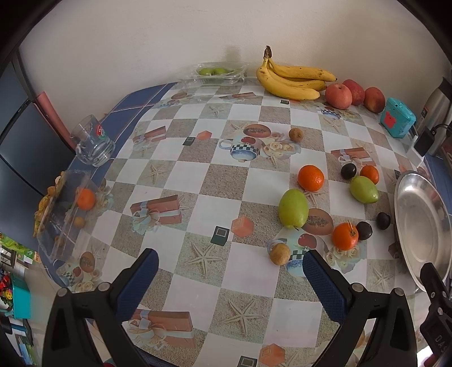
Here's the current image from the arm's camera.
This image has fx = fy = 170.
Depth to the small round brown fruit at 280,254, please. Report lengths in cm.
Close to 18.7 centimetres.
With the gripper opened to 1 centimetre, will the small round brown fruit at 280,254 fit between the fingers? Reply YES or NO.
NO
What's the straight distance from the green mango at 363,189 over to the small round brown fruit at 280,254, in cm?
Looks like 15.8 centimetres.
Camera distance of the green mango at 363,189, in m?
I'd estimate 0.197 metres.
